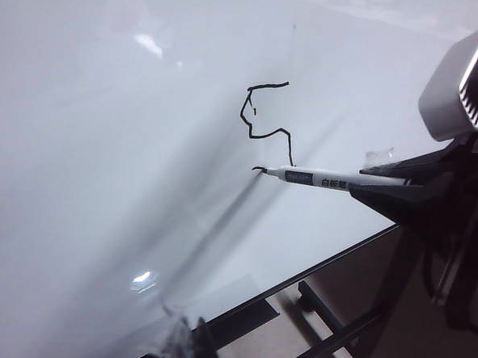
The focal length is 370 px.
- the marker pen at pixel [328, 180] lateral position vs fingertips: Right by 4 inches
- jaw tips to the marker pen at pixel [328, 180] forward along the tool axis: 8 inches
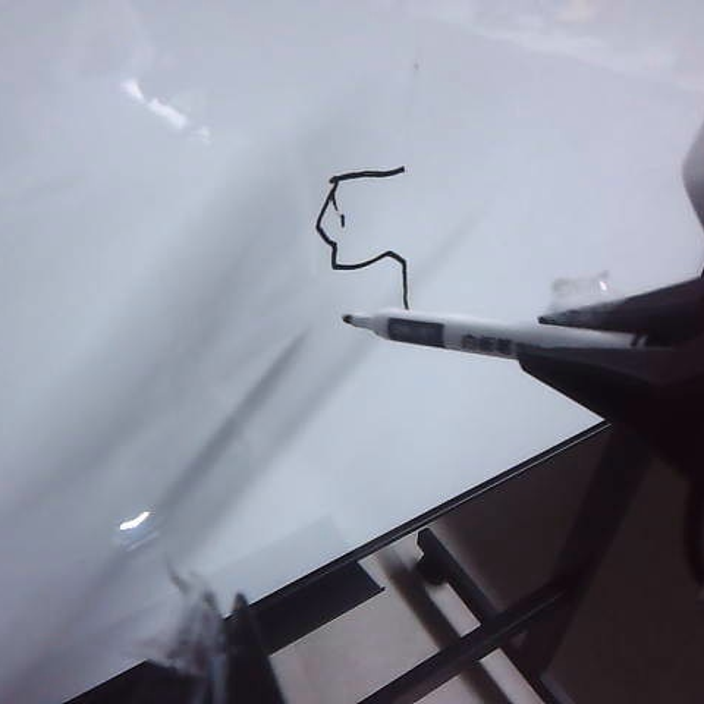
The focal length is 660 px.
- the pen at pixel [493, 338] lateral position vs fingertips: Right by 4 inches
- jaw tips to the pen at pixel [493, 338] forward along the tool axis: 7 inches
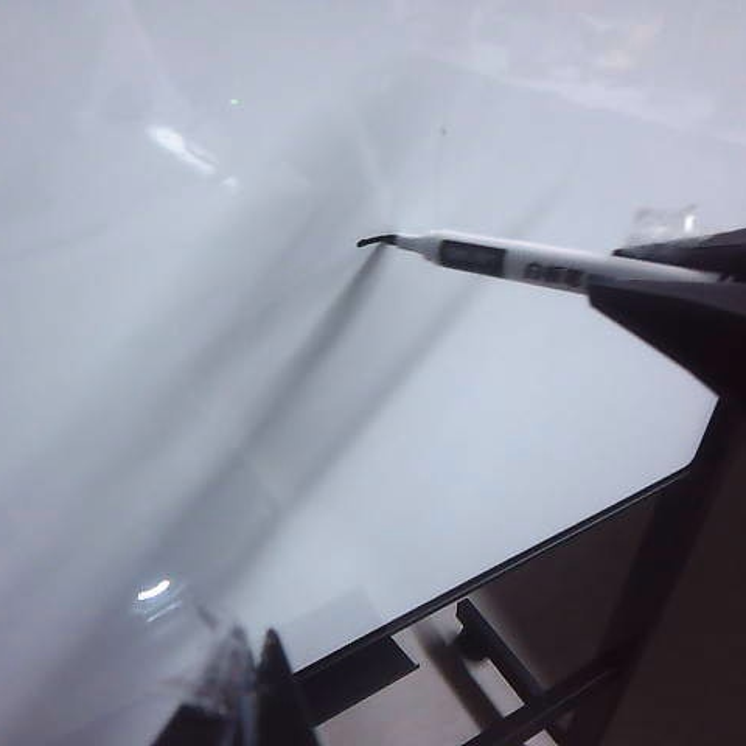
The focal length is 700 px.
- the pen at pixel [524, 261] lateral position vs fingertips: Right by 3 inches
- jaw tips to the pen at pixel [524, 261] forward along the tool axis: 7 inches
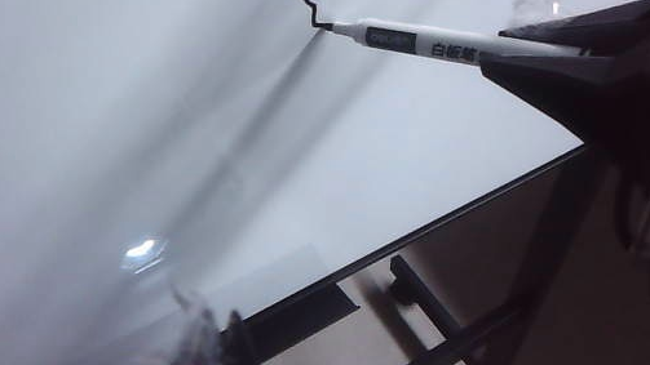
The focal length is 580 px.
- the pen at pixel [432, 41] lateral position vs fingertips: Right by 3 inches
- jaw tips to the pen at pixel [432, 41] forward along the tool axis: 8 inches
